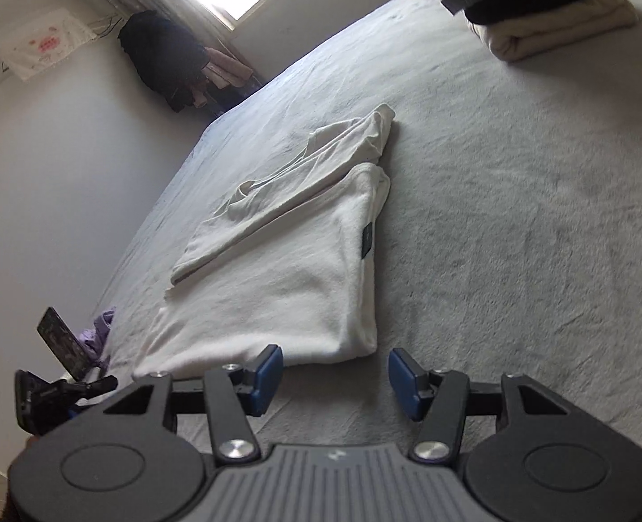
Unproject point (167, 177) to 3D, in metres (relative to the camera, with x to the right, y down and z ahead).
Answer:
(-1.108, -0.604, 2.171)

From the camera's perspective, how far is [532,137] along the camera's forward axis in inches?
7.32

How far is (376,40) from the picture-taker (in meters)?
0.662

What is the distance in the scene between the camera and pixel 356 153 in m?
0.278

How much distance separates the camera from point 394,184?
0.858ft

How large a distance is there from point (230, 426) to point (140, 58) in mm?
2901

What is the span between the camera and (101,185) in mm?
1760

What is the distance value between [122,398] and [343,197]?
236mm

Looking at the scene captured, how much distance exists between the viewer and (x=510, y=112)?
0.707ft

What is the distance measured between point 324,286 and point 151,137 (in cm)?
247.0

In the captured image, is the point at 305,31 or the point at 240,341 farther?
the point at 305,31

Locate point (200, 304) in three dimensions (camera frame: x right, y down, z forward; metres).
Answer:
(-0.144, 0.051, 0.376)

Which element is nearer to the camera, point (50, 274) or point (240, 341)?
point (240, 341)

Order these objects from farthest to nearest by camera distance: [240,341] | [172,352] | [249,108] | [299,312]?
[249,108] > [172,352] > [240,341] > [299,312]

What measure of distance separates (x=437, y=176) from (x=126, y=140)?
2402 mm

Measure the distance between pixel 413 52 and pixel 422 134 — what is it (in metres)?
0.274

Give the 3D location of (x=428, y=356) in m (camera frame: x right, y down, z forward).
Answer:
(0.053, 0.047, 0.154)

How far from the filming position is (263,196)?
0.413 metres

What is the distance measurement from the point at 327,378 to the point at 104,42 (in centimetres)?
305.5

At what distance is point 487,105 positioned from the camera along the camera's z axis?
0.241 meters

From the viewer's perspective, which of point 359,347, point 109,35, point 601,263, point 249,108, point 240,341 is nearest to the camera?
point 601,263

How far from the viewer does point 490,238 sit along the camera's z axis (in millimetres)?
167

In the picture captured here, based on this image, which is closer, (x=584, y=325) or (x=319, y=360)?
(x=584, y=325)
